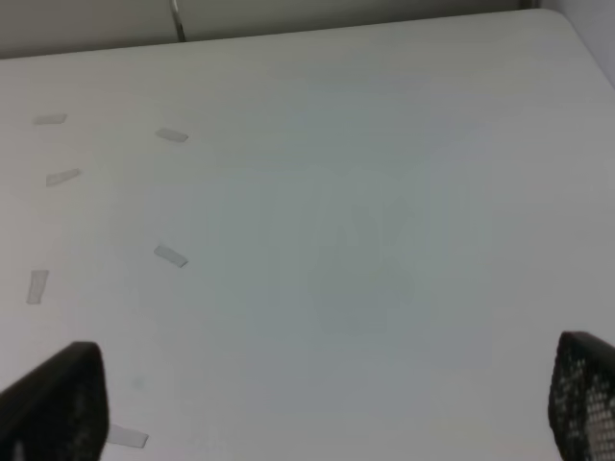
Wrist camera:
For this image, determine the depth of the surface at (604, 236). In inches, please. Maybe 16.7 in.
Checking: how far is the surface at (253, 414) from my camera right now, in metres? 0.357 m, roughly.
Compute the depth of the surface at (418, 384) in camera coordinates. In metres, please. Roughly 0.361 m from the viewpoint.
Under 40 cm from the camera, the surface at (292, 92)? no
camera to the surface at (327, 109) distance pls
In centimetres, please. Roughly 54.9 cm.
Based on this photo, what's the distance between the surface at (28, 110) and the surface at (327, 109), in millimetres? The distance is about 302 mm.
